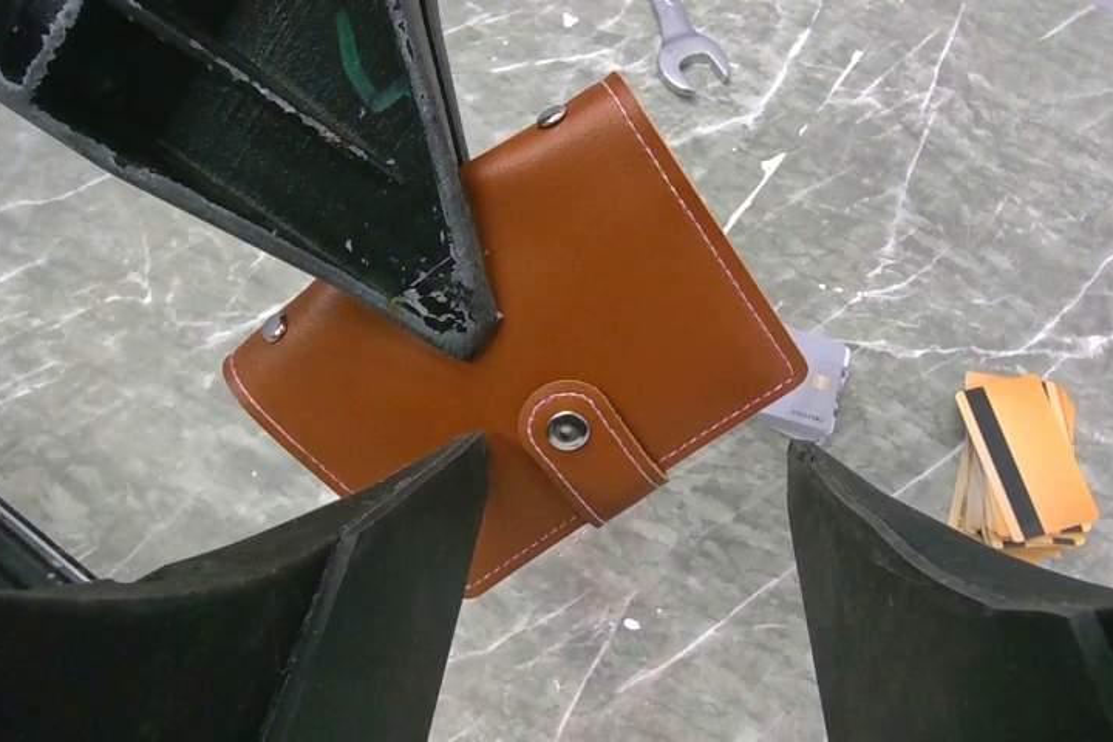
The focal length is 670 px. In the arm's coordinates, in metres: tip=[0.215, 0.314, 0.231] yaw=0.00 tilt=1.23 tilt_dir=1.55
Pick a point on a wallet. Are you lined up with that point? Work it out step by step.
Wallet: at (639, 354)
Spot straight below the gripper: (632, 455)
Error right in the image ≈ 0.001 m
Error up in the image ≈ 0.020 m
Image right, in the arm's axes = (cos(yaw), sin(yaw)) = (cos(0.00), sin(0.00)) = (1.000, 0.000)
Image up, in the arm's axes = (-sin(yaw), cos(yaw)) = (0.000, 1.000)
Move = error right × image right + error up × image up = 0.001 × (1.000, 0.000) + 0.020 × (0.000, 1.000) = (0.001, 0.020) m
Target = tip + move = (0.215, 0.314) + (0.001, 0.020) = (0.216, 0.334) m
Length of the move = √(0.001² + 0.020²) = 0.02002 m
Lined up (within 0.02 m)? 0.02002 ≥ 0.02, so no
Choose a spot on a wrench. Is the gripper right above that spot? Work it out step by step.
Wrench: at (685, 47)
Spot straight below the gripper: (632, 455)
Error right in the image ≈ 0.033 m
Error up in the image ≈ 0.333 m
Image right, in the arm's axes = (cos(yaw), sin(yaw)) = (cos(0.00), sin(0.00)) = (1.000, 0.000)
Image up, in the arm's axes = (-sin(yaw), cos(yaw)) = (0.000, 1.000)
Move = error right × image right + error up × image up = 0.033 × (1.000, 0.000) + 0.333 × (0.000, 1.000) = (0.033, 0.333) m
Target = tip + move = (0.215, 0.314) + (0.033, 0.333) = (0.248, 0.647) m
Length of the move = √(0.033² + 0.333²) = 0.335 m
Lined up (within 0.02 m)? 0.335 ≥ 0.02, so no
